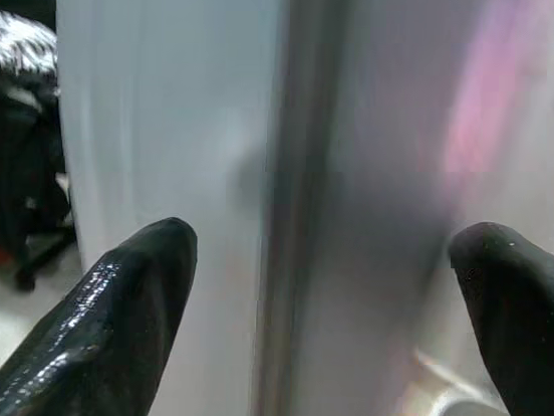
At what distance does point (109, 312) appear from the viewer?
6.2cm

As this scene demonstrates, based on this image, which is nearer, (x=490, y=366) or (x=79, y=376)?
(x=79, y=376)

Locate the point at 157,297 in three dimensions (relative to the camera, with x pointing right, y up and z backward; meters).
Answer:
(-0.023, -0.017, -0.078)

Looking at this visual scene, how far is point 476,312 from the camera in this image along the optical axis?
91 millimetres

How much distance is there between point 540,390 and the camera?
0.224 feet

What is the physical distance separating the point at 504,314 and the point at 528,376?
0.011m

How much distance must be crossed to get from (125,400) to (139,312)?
1.4 centimetres

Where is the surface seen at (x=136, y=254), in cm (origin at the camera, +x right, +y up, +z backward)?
(-2.5, -0.8, -7.2)

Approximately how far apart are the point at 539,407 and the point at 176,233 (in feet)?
0.247

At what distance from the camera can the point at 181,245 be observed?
8.4 cm

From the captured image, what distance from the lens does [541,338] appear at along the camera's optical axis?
0.067 metres

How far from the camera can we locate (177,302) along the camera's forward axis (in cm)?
8.8

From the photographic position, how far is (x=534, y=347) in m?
0.068

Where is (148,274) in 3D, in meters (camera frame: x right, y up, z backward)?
(-0.023, -0.012, -0.072)

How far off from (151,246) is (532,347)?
71mm

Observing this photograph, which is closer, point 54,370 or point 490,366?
point 54,370

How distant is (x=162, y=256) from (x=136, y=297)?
0.034 feet

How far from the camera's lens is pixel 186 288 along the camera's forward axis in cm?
9.0

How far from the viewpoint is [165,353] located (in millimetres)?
86
